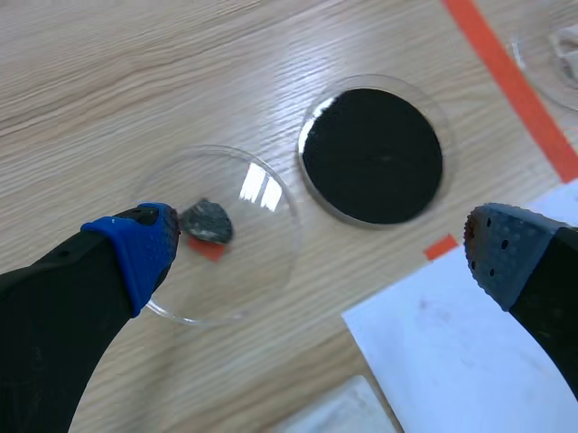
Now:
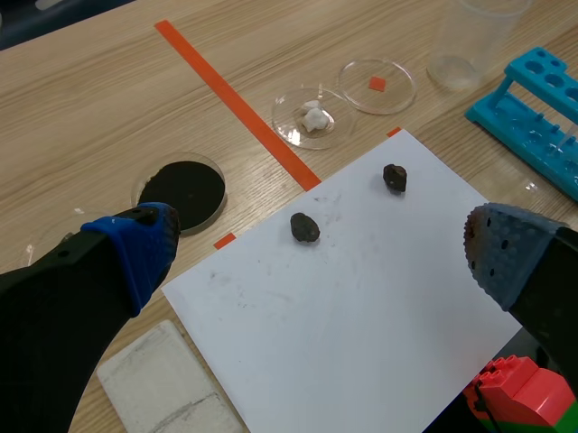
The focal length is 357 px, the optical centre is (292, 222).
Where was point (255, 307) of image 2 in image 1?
[486, 370]
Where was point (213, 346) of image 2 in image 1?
[423, 427]
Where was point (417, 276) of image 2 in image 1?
out of view
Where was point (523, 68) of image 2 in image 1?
out of view
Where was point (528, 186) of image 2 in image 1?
out of view
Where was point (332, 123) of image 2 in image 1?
out of view
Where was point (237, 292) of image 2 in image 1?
[459, 341]
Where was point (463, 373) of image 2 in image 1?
out of view
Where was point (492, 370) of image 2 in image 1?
out of view
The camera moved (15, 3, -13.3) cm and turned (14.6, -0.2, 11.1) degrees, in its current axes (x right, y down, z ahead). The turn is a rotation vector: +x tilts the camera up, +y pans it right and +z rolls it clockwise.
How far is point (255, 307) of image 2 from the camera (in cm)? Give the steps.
Same point in image 1: (486, 370)
Lens distortion: small
With the camera's turn undone = (486, 370) rotated by (-14.6, 0.2, -11.1) degrees = (553, 442)
Shift in x = 553 - 255 = 298 px
Pixels from centre = 553 - 292 = 261 px
Depth = (focal length · move right - pixels from centre · move ahead) / shift = (357 · 15 - 261 · (-13.3)) / 298 = (5355 - (-3471.3)) / 298 = 8826.3 / 298 = 29.6 cm
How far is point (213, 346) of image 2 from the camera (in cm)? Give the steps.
Same point in image 1: (423, 427)
Lens distortion: small
With the camera's turn undone = (423, 427) rotated by (-14.6, 0.2, -11.1) degrees = (505, 533)
Shift in x = 505 - 213 = 292 px
Pixels from centre = 505 - 292 = 213 px
Depth = (focal length · move right - pixels from centre · move ahead) / shift = (357 · 15 - 213 · (-13.3)) / 292 = (5355 - (-2832.9)) / 292 = 8187.9 / 292 = 28.0 cm
